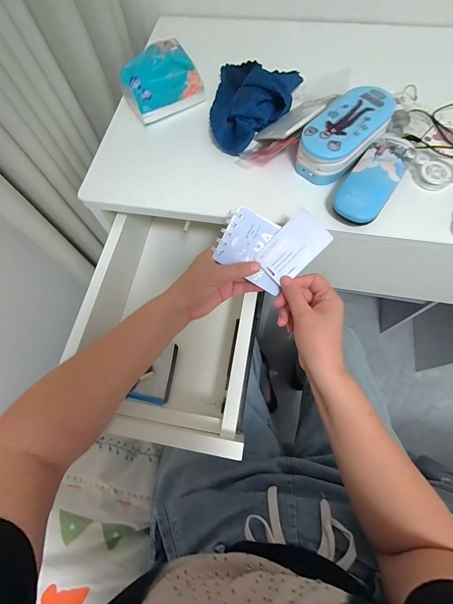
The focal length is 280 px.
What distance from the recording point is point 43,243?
2.005 ft

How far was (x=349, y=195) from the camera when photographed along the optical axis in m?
0.371

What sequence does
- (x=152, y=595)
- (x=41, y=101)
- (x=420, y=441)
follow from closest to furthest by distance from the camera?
(x=152, y=595), (x=41, y=101), (x=420, y=441)

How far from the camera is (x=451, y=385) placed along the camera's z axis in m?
1.004

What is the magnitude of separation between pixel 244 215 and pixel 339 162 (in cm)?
16.4

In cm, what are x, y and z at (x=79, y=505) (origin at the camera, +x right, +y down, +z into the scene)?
(-23.0, 31.9, 44.2)

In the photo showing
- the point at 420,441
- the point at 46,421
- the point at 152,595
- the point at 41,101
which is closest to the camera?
the point at 152,595

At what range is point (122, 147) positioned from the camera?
47.2cm

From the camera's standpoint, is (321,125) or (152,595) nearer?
(152,595)

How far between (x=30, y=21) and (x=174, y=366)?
0.527m

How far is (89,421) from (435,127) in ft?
2.028

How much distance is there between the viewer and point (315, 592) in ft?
0.699

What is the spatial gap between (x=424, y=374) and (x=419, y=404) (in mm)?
109

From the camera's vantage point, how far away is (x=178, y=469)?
441 millimetres

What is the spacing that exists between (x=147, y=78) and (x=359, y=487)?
0.641 m

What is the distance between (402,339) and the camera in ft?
3.531

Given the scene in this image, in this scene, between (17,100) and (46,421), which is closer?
(46,421)

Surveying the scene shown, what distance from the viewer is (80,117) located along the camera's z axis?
19.51 inches

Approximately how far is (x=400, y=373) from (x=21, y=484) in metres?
1.147

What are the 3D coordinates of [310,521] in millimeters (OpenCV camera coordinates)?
(100, 261, 336)

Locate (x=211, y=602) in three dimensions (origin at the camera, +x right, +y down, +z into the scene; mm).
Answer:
(-11, 227, 213)

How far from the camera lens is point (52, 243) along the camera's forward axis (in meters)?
0.623

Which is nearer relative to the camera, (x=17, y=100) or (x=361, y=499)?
(x=361, y=499)
